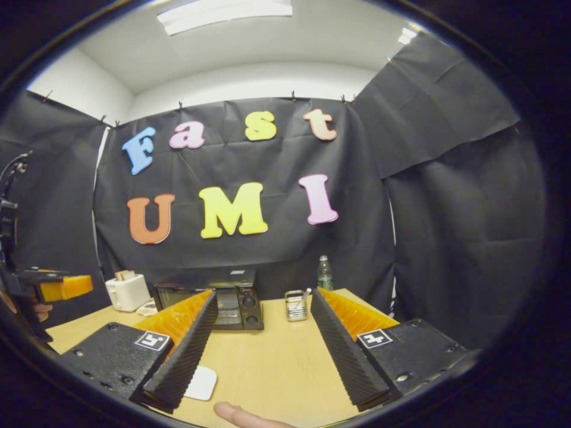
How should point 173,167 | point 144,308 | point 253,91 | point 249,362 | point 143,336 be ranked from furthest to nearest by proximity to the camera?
point 253,91, point 173,167, point 144,308, point 249,362, point 143,336

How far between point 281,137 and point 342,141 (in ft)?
1.278

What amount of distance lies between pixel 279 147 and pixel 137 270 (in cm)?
116.6

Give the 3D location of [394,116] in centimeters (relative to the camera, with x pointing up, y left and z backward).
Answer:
(62.6, -64.1, -81.7)

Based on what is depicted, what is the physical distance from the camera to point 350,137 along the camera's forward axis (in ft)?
3.625

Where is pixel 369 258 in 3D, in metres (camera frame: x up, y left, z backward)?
(-0.278, -0.485, -0.981)

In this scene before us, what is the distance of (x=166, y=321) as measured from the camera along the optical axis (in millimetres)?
78

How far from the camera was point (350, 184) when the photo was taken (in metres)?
1.056

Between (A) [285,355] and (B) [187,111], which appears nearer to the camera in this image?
(A) [285,355]

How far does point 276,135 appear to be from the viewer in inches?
41.58

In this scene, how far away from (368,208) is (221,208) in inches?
32.12

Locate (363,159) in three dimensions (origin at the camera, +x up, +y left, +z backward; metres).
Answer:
(0.385, -0.501, -1.086)

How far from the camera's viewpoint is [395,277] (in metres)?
0.983

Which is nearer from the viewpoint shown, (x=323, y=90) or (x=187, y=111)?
(x=187, y=111)

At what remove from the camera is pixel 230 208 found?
0.952 m

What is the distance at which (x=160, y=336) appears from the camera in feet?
0.189

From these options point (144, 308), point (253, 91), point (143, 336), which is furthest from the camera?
point (253, 91)

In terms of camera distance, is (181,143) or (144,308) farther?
(181,143)

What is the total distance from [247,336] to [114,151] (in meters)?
1.453

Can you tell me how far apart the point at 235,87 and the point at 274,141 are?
0.813m

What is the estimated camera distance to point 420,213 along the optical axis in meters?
0.784

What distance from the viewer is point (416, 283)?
78.8 centimetres

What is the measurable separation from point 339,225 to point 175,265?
0.917 meters
